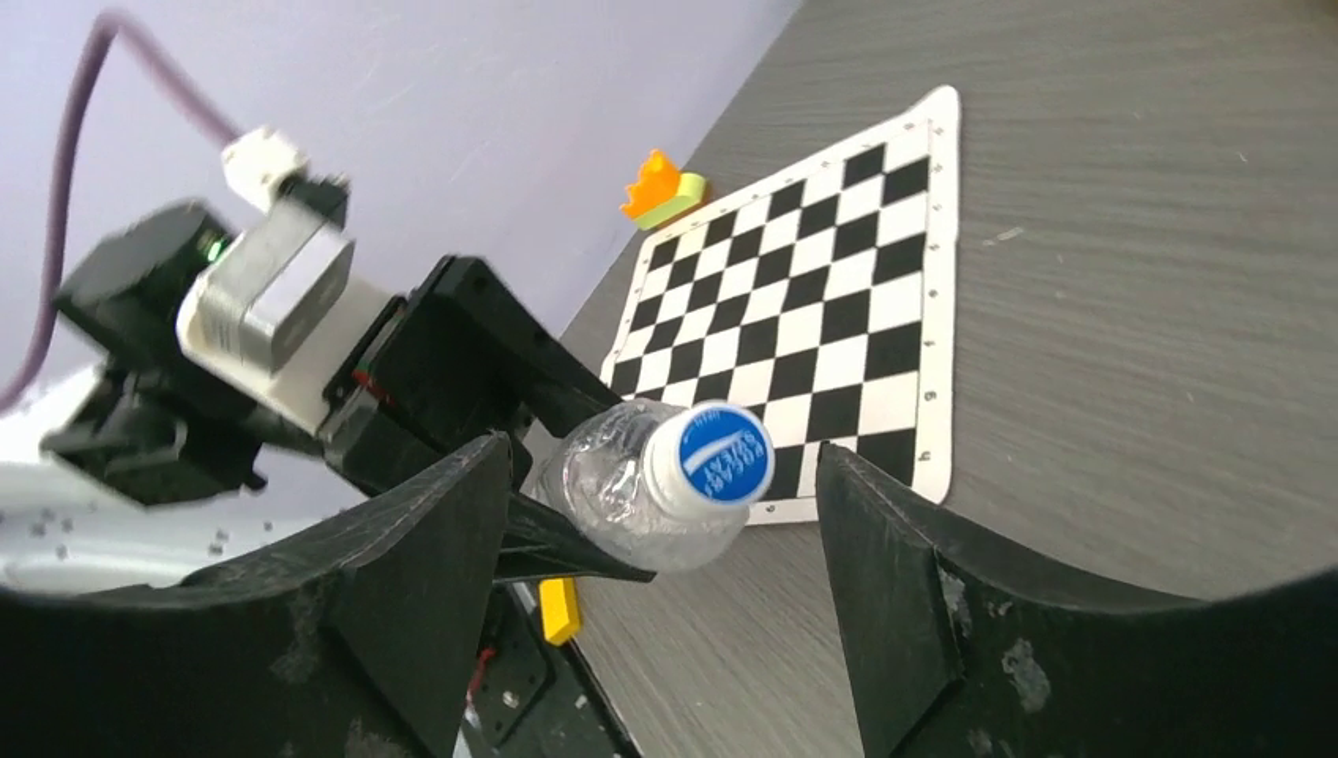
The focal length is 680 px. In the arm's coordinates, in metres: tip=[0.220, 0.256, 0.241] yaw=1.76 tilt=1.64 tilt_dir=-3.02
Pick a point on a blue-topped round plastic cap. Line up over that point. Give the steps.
Blue-topped round plastic cap: at (726, 457)
Going straight down, the gripper lands at: (1044, 725)
Gap right in the image: about -0.009 m
Gap up in the image: about 0.028 m
Image right, in the arm's axes = (cos(yaw), sin(yaw)) = (cos(1.76), sin(1.76)) = (-0.188, 0.982)
Image up, in the arm's axes = (-sin(yaw), cos(yaw)) = (-0.982, -0.188)
Move = gap right * image right + gap up * image up = -0.009 * (-0.188, 0.982) + 0.028 * (-0.982, -0.188) = (-0.026, -0.014) m
New position = tip + move = (0.220, 0.256) + (-0.026, -0.014) = (0.194, 0.242) m
Length of the move = sqrt((-0.026)^2 + (-0.014)^2) = 0.030 m
Lined up already (within 0.02 m)? 0.030 >= 0.02, so no
